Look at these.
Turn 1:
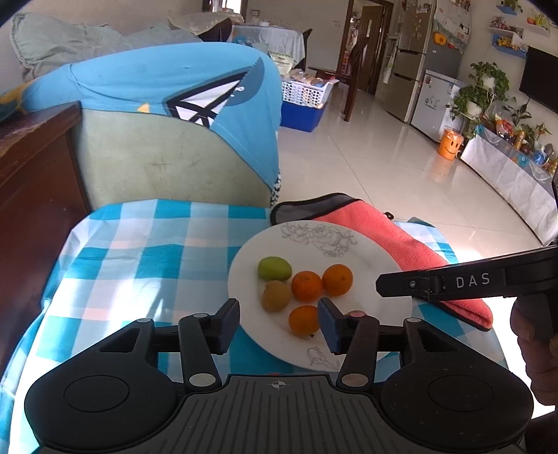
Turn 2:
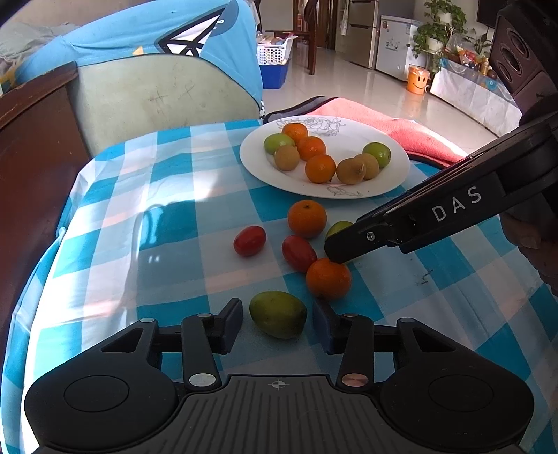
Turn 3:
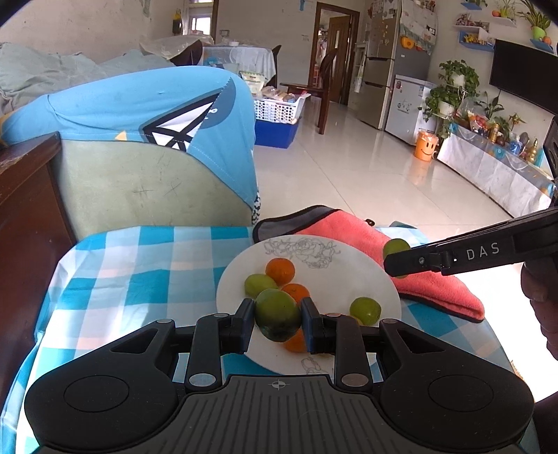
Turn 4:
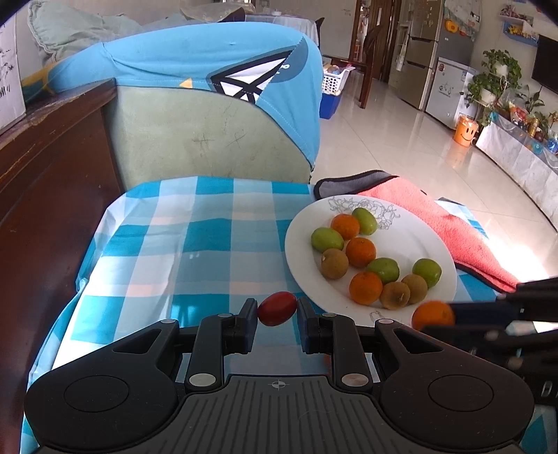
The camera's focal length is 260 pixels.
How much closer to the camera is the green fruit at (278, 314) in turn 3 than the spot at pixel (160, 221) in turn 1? 0.207 meters
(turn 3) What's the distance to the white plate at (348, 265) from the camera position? 0.326 meters
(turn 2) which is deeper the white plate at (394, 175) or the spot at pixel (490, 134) the spot at pixel (490, 134)
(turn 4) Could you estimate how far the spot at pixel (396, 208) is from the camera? 0.334 meters
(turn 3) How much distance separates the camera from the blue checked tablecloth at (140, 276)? 0.297 meters
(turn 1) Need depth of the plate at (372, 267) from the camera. 0.307 meters
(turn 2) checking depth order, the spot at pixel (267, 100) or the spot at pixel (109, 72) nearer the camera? the spot at pixel (109, 72)
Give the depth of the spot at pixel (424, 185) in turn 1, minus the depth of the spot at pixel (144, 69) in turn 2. 1.077 meters
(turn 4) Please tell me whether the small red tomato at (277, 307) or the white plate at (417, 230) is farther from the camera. the white plate
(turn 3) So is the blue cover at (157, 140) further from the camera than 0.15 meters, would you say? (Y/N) Y
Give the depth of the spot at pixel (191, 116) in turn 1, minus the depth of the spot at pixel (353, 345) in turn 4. 0.217 meters
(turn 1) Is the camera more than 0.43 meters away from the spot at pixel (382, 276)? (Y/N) N
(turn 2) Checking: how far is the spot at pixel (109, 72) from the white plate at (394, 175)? 0.429 meters
